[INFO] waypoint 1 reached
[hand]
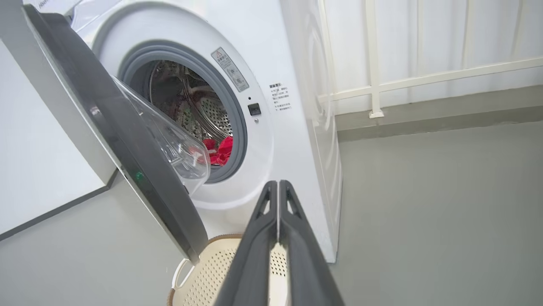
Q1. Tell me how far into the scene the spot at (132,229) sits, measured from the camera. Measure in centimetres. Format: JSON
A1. {"result_cm": 105.4}

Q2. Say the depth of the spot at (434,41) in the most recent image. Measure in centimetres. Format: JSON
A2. {"result_cm": 97.7}

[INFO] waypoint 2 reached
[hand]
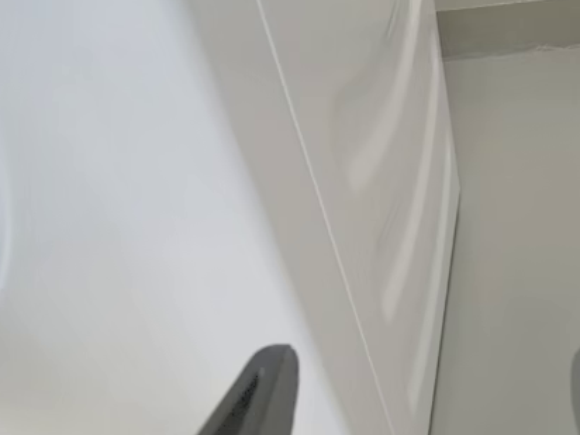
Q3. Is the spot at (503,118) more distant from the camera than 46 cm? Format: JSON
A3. {"result": true}

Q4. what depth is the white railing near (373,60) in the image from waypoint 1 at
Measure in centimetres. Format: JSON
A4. {"result_cm": 103.9}

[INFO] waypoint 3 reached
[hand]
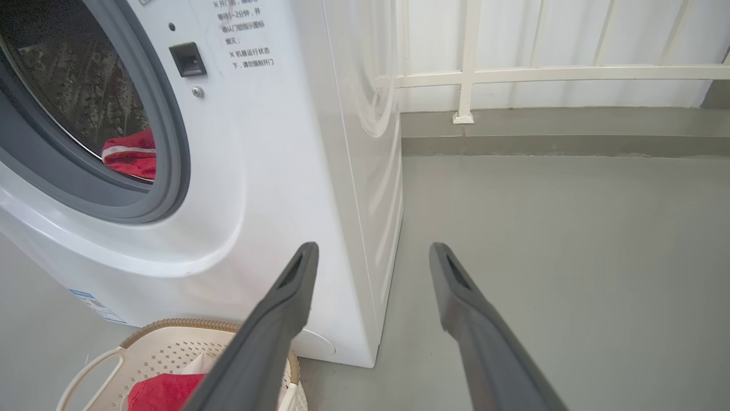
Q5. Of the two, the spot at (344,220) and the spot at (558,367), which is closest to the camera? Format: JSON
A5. {"result": "spot at (344,220)"}

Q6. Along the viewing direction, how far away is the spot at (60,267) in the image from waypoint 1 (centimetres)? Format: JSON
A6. {"result_cm": 96.1}

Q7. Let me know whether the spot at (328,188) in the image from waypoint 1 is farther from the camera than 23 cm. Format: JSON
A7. {"result": true}

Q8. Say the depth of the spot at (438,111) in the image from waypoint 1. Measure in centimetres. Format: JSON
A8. {"result_cm": 101.8}

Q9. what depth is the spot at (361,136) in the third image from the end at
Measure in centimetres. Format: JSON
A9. {"result_cm": 113.1}

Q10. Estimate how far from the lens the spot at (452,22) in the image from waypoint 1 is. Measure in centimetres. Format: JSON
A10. {"result_cm": 91.9}

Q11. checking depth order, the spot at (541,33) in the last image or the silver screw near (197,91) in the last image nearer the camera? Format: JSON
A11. {"result": "silver screw near (197,91) in the last image"}

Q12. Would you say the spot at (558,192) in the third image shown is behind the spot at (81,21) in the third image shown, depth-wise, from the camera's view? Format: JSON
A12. {"result": true}

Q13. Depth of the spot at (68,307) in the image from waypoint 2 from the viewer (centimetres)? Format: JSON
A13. {"result_cm": 31.0}

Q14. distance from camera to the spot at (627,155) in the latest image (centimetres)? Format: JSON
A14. {"result_cm": 85.7}

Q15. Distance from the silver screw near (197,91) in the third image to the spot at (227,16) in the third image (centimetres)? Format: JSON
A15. {"result_cm": 7.2}

